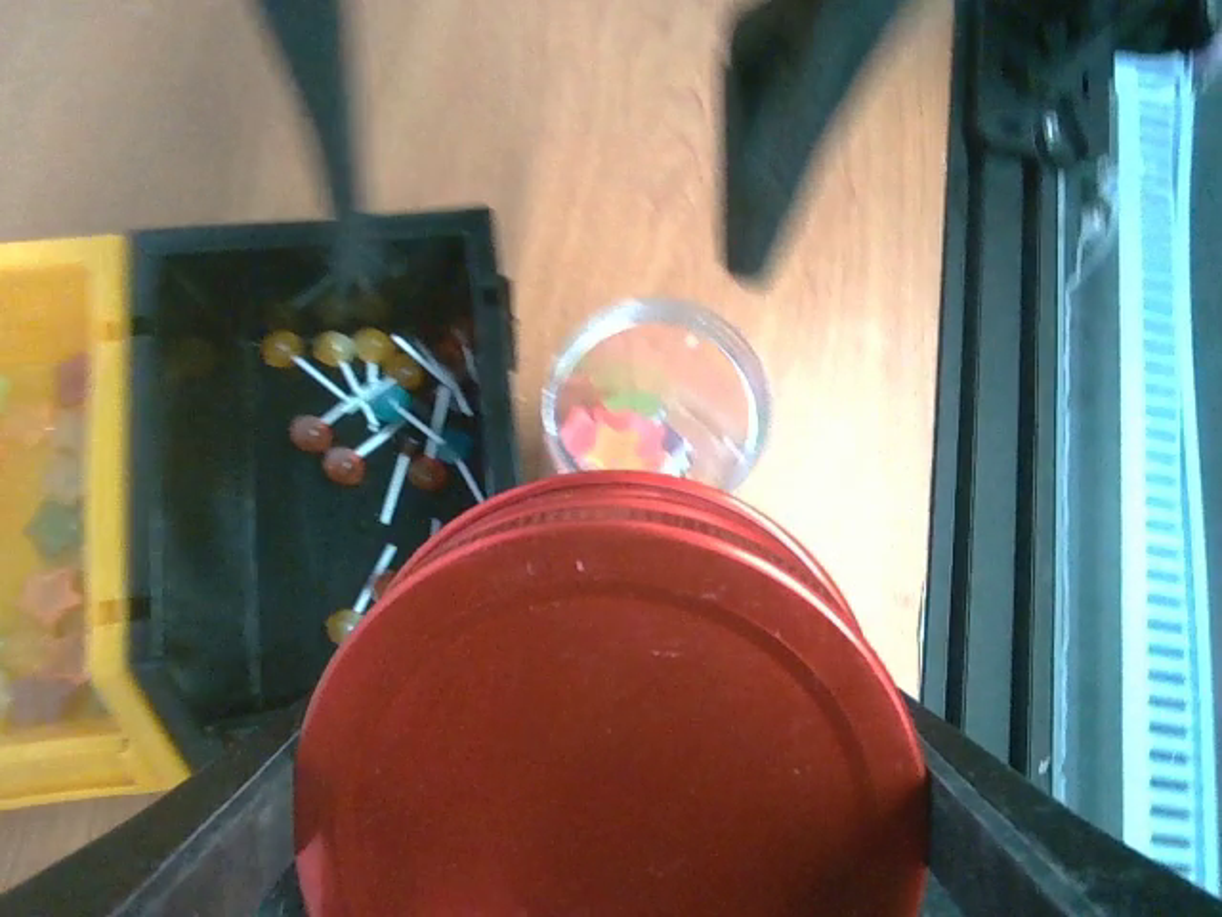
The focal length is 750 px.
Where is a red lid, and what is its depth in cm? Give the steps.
Pixel: (592, 715)
Endpoints: (310, 708), (902, 708)
Span in the image = 902 - 310 = 592 px
Real span ≈ 5.7 cm
Distance = focal length × real span / span in the image = 750 × 5.7 / 592 = 7.2 cm
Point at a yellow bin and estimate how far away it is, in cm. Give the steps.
Pixel: (83, 734)
Endpoints: (33, 243), (95, 796)
Span in the image = √((95 - 33)² + (796 - 243)²) = 556 px
Real span ≈ 18.1 cm
Distance = focal length × real span / span in the image = 750 × 18.1 / 556 = 24.4 cm
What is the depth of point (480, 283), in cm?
25.0
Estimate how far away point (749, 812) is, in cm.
7.2
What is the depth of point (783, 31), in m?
0.17
